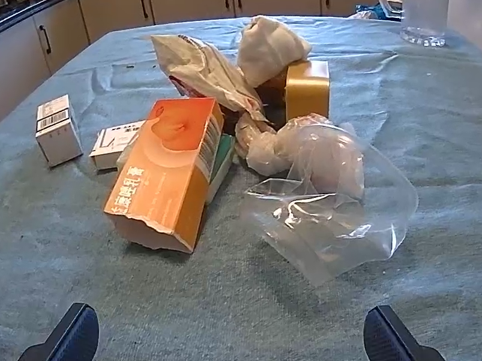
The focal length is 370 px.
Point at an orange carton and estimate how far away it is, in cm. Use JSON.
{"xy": [168, 176], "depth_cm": 21.8}
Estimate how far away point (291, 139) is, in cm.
22.6
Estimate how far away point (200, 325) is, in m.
0.176
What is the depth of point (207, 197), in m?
0.240
